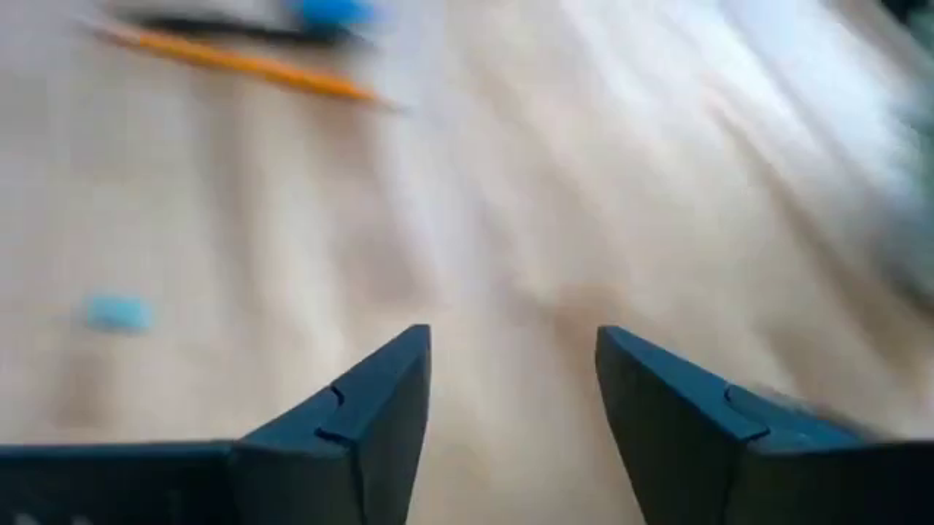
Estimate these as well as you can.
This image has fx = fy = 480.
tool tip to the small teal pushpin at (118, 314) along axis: 9.5 centimetres
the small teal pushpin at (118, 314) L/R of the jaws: Left
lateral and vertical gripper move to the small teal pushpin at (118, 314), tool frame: Left by 17.4 centimetres / down by 4.1 centimetres
